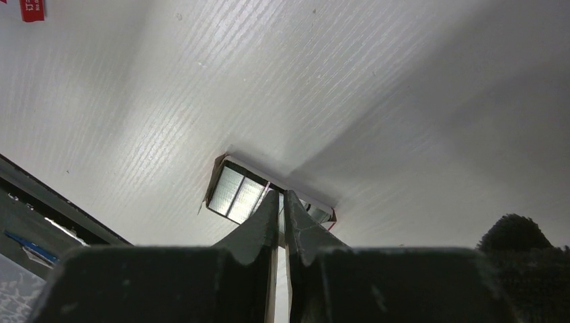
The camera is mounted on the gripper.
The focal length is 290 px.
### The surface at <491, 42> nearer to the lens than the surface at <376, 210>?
yes

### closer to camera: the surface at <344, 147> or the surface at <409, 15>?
the surface at <409, 15>

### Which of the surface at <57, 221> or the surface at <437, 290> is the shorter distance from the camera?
the surface at <437, 290>

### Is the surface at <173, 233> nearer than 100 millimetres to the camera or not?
no

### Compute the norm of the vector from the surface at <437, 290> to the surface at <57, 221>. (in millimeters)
309 millimetres

